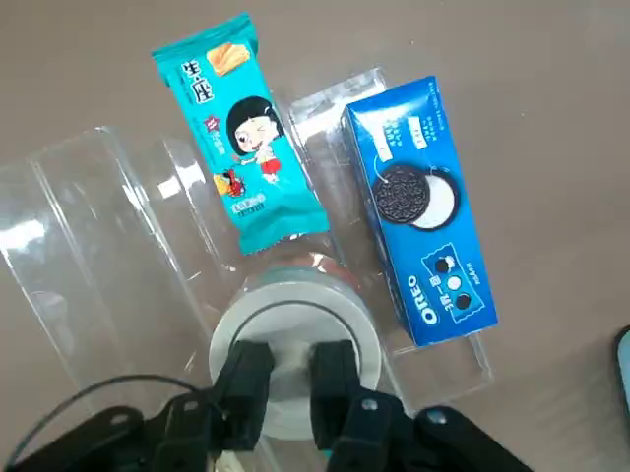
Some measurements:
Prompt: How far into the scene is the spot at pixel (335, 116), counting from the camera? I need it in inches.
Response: Around 12.7 in.

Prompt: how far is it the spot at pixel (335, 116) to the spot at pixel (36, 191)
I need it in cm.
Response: About 26.2 cm, straight-line.

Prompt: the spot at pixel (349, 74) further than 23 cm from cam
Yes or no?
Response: Yes

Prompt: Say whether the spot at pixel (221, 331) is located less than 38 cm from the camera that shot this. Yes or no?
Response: Yes

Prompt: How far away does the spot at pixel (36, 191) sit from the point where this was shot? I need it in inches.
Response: 12.7 in.

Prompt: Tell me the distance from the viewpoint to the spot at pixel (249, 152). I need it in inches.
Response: Close to 8.0 in.

